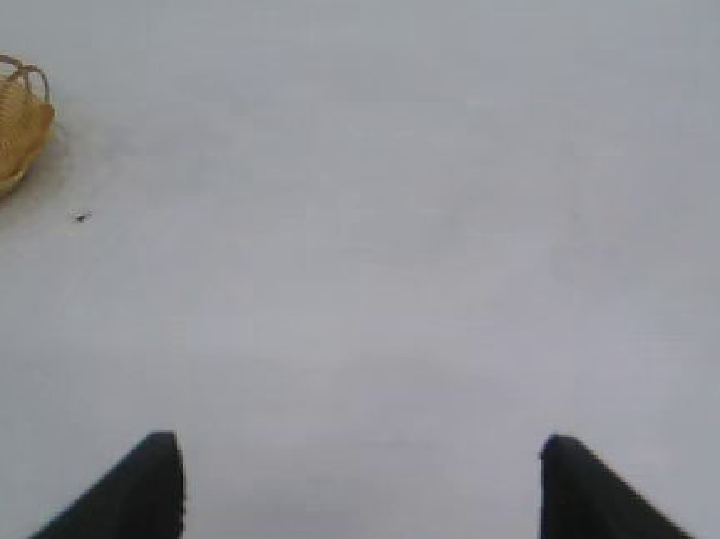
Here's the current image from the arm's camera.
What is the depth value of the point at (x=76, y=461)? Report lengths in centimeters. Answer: Roughly 35.9 cm
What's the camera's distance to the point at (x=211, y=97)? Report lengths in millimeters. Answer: Roughly 508 mm
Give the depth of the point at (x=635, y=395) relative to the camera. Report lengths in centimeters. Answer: Roughly 37.2 cm
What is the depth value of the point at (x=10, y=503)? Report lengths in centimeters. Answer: Roughly 34.7 cm
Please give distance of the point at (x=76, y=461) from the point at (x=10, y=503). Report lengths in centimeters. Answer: Roughly 2.8 cm
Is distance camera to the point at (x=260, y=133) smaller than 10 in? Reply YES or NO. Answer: NO
